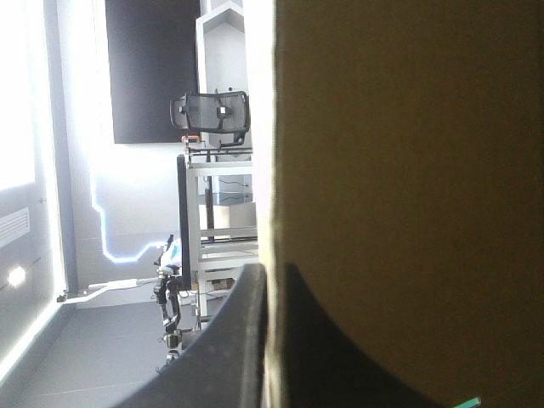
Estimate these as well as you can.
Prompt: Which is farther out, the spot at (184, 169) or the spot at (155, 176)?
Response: spot at (155, 176)

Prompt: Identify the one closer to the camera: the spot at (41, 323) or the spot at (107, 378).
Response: spot at (107, 378)

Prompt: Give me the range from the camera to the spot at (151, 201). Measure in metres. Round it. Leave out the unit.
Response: 4.6

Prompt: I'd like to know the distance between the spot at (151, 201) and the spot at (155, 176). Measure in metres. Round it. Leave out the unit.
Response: 0.3

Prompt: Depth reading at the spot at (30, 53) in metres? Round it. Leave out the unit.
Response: 4.2

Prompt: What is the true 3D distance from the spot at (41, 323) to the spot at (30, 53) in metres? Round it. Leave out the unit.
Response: 2.6

